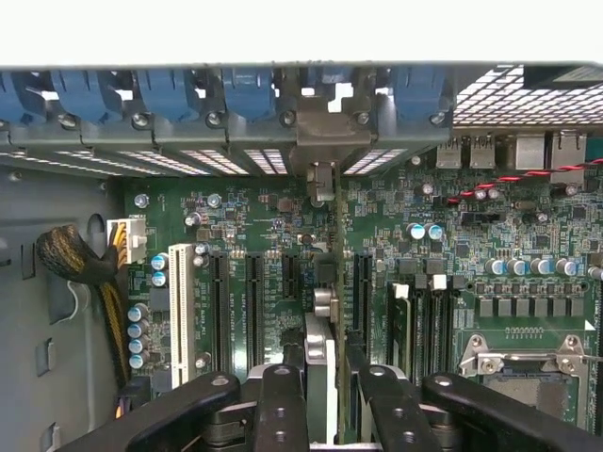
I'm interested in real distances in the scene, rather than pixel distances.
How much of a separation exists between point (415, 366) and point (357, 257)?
0.07 metres

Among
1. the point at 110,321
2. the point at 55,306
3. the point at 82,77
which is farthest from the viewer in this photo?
the point at 110,321

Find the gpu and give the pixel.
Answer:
[325, 282]

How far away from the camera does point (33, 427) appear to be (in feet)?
0.49

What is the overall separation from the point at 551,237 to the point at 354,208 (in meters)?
0.12

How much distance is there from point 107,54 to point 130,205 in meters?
0.17

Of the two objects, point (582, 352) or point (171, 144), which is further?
point (582, 352)

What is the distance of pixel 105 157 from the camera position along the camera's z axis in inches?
4.98

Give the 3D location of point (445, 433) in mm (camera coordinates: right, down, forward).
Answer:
(36, 51, 93)

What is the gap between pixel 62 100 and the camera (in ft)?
0.29

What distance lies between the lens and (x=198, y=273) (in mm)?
211

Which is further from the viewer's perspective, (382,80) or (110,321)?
(110,321)

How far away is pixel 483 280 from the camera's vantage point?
21.2cm

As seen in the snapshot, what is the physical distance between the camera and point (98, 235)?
0.640 ft

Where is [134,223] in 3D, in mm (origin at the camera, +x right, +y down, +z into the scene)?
(-88, -4, 195)

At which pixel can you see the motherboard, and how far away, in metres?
(283, 236), 0.212 metres

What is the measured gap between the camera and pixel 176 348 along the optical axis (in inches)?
7.93

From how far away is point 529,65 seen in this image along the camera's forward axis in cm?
6.2

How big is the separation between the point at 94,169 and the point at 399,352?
0.17m
